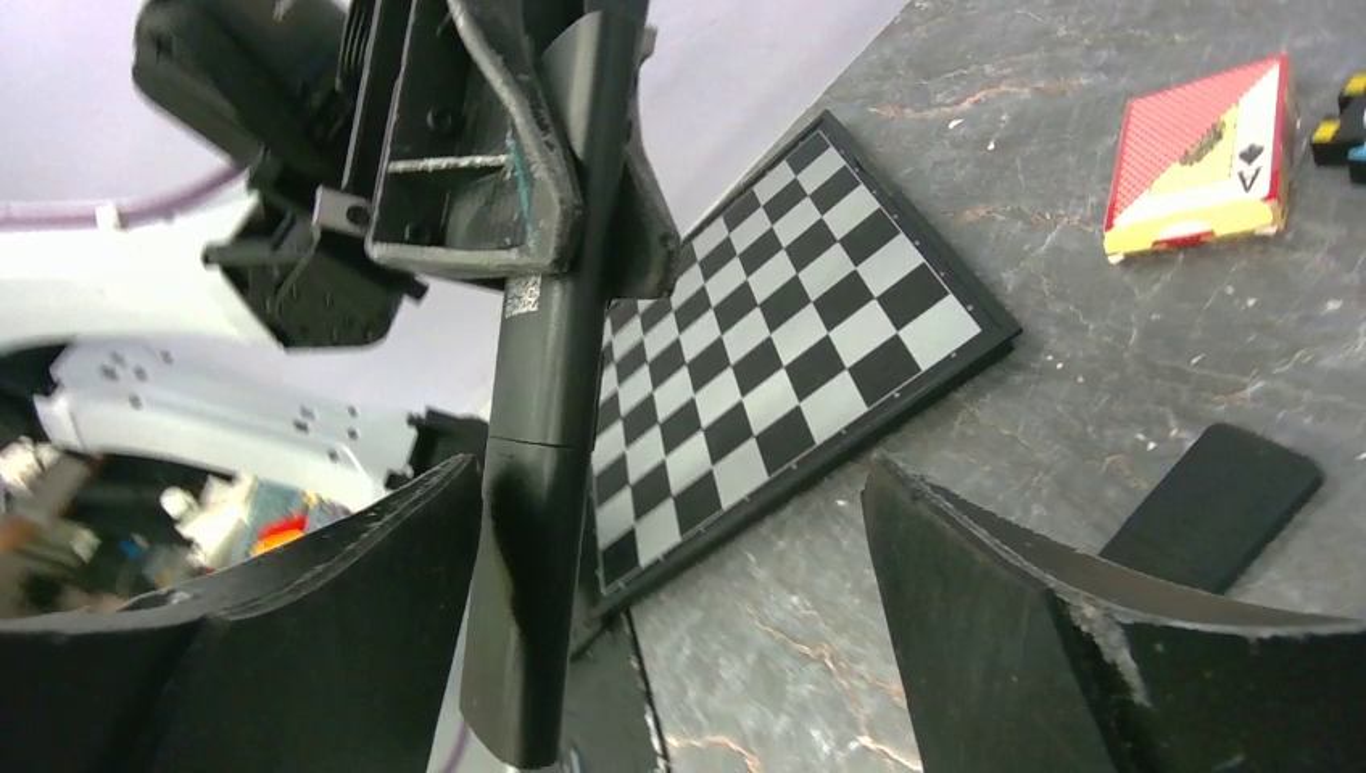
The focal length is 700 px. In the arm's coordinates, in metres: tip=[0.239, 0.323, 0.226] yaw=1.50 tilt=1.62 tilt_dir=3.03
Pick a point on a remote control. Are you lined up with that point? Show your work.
Remote control: pixel (556, 321)
Where the gripper would land if lowered vertically: (672, 467)
Error right in the image ≈ 0.003 m
Error up in the image ≈ 0.012 m
Image right, in the arm's axes = (cos(yaw), sin(yaw)) = (cos(1.50), sin(1.50)) = (0.071, 0.997)
Image up, in the arm's axes = (-sin(yaw), cos(yaw)) = (-0.997, 0.071)
Move = error right × image right + error up × image up = 0.003 × (0.071, 0.997) + 0.012 × (-0.997, 0.071) = (-0.012, 0.004) m
Goal = tip + move = (0.239, 0.323) + (-0.012, 0.004) = (0.227, 0.327) m
Distance to move = √((-0.012)² + 0.004²) = 0.013 m
Lined up (within 0.02 m)? 0.013 < 0.02, so yes
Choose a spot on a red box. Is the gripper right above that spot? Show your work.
Red box: pixel (1200, 152)
Where the gripper would land if lowered vertically: (672, 467)
Error right in the image ≈ 0.161 m
Error up in the image ≈ 0.209 m
Image right, in the arm's axes = (cos(yaw), sin(yaw)) = (cos(1.50), sin(1.50)) = (0.071, 0.997)
Image up, in the arm's axes = (-sin(yaw), cos(yaw)) = (-0.997, 0.071)
Move = error right × image right + error up × image up = 0.161 × (0.071, 0.997) + 0.209 × (-0.997, 0.071) = (-0.197, 0.175) m
Goal = tip + move = (0.239, 0.323) + (-0.197, 0.175) = (0.042, 0.498) m
Distance to move = √((-0.197)² + 0.175²) = 0.264 m
Lined up (within 0.02 m)? 0.264 ≥ 0.02, so no
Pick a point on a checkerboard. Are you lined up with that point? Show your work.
Checkerboard: pixel (807, 306)
Where the gripper would land if lowered vertically: (672, 467)
Error right in the image ≈ -0.052 m (as if seen from straight overhead; perspective puts the point's pixel right of the landing spot)
Error up in the image ≈ 0.265 m
Image right, in the arm's axes = (cos(yaw), sin(yaw)) = (cos(1.50), sin(1.50)) = (0.071, 0.997)
Image up, in the arm's axes = (-sin(yaw), cos(yaw)) = (-0.997, 0.071)
Move = error right × image right + error up × image up = -0.052 × (0.071, 0.997) + 0.265 × (-0.997, 0.071) = (-0.268, -0.033) m
Goal = tip + move = (0.239, 0.323) + (-0.268, -0.033) = (-0.029, 0.290) m
Distance to move = √((-0.268)² + (-0.033)²) = 0.270 m
Lined up (within 0.02 m)? 0.270 ≥ 0.02, so no
